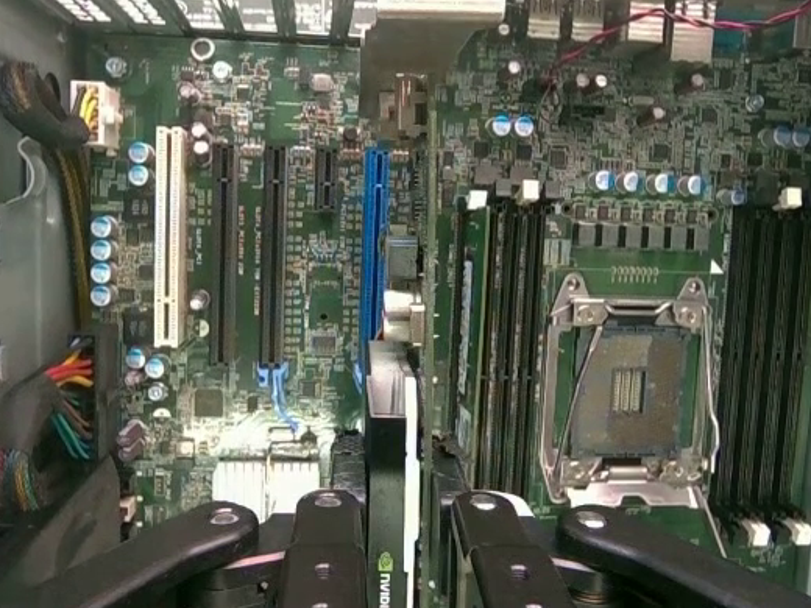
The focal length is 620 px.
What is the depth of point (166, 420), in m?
0.256
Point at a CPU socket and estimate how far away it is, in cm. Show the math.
Location: (626, 392)
Opposite edges: (622, 501), (630, 299)
Apparent size = sqrt((630 - 622)**2 + (501 - 299)**2) = 202 px
True size ~ 8.8 cm
Distance from the camera = focal length * true size / apparent size = 620 * 8.8 / 202 = 27.0 cm
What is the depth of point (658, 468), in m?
0.271
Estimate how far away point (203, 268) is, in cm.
25.2
